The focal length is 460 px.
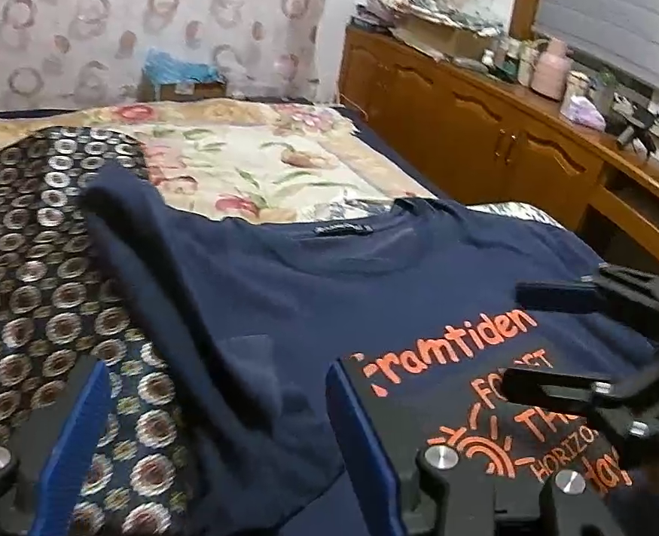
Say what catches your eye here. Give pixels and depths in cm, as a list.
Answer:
- bed [247,167]: 111.7 cm

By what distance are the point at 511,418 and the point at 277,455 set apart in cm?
16.9

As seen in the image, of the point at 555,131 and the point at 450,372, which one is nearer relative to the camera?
the point at 450,372

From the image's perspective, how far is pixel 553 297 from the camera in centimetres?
26.3

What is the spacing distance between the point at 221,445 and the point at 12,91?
2022 mm

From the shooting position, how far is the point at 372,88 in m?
2.15

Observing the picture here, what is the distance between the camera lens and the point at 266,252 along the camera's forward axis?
0.37 m

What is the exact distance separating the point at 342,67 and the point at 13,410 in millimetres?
2424

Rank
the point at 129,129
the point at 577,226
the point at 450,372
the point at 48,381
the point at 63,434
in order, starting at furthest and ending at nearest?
the point at 577,226 → the point at 129,129 → the point at 450,372 → the point at 48,381 → the point at 63,434

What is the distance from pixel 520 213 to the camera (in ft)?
1.86

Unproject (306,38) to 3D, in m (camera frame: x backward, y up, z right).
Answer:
(-2.061, 1.103, -0.070)

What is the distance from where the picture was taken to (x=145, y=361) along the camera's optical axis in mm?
180

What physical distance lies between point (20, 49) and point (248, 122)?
1094mm

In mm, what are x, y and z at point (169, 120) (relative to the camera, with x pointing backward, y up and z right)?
(-1257, 438, -460)

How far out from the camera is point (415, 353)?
326 millimetres

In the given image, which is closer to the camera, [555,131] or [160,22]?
[555,131]

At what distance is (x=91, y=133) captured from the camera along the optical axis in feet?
1.01

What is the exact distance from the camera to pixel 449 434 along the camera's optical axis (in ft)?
0.90
